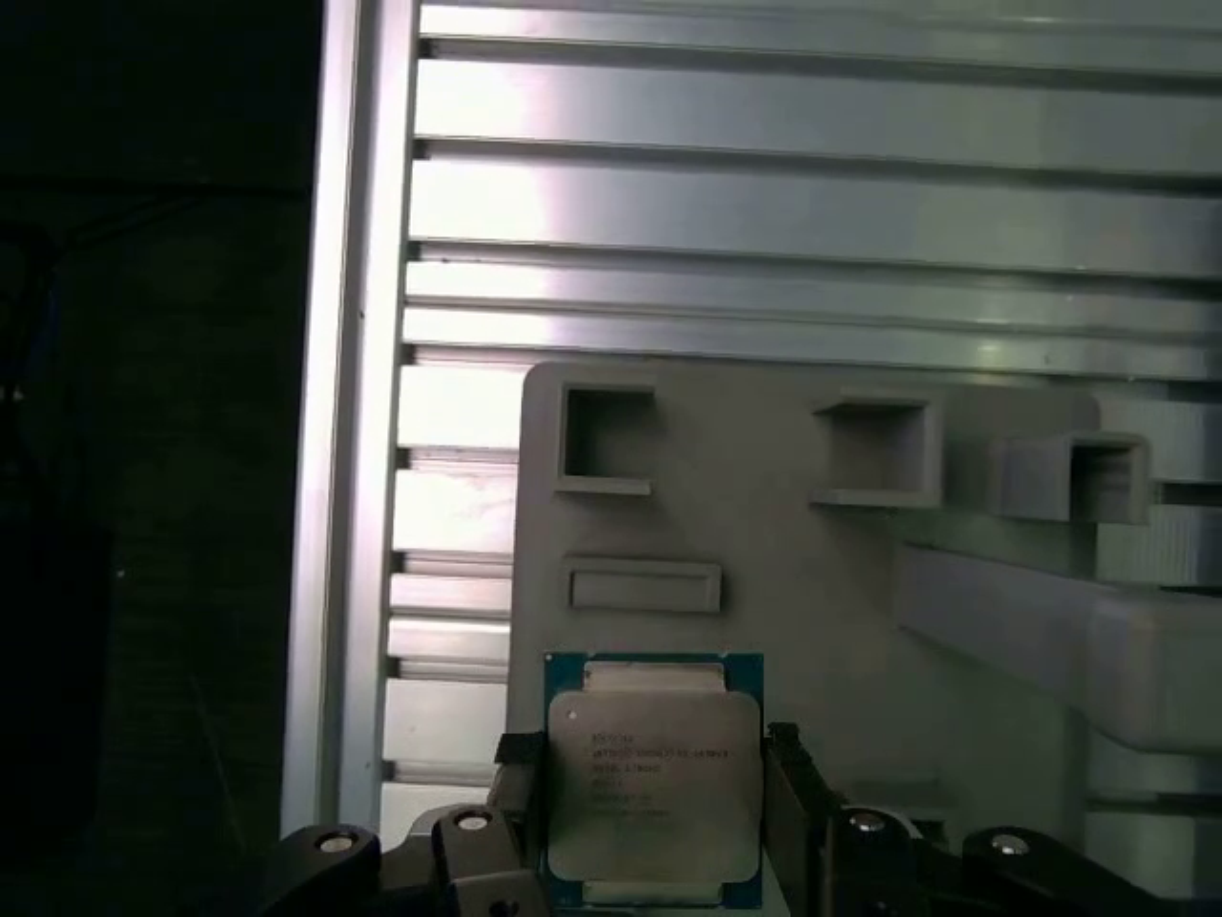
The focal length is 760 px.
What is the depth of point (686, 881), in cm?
15.0
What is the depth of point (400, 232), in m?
0.290
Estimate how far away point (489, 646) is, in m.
0.288
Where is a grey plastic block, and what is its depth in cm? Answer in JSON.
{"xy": [884, 434], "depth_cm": 27.4}
